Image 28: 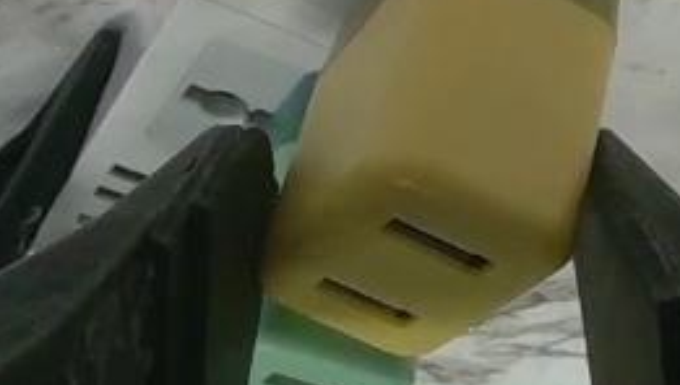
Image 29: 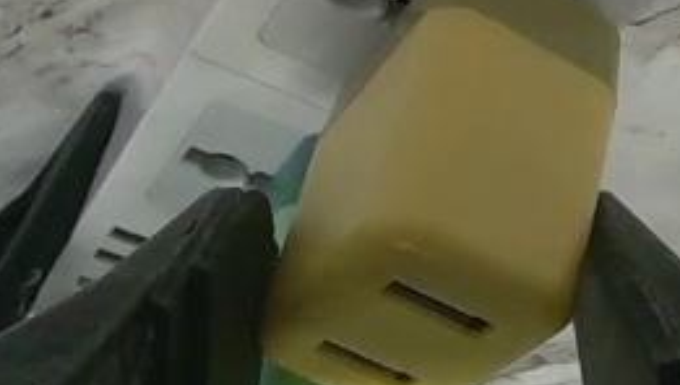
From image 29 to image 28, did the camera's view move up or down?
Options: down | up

down

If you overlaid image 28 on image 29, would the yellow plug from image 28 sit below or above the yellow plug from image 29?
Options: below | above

above

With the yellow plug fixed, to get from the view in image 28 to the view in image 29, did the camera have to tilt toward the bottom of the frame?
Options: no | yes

no

